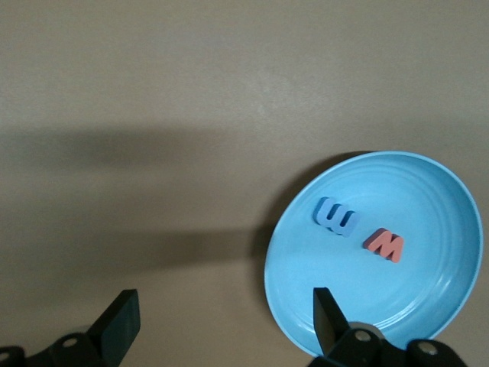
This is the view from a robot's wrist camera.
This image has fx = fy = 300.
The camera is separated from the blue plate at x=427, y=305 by 28.1 cm.
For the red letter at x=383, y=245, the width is 2.2 cm.
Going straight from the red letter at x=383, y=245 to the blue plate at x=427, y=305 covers 8.3 cm.
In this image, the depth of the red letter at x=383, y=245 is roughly 26.1 cm.
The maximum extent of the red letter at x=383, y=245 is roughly 3.3 cm.
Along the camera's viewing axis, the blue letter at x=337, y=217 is 25.3 cm out.
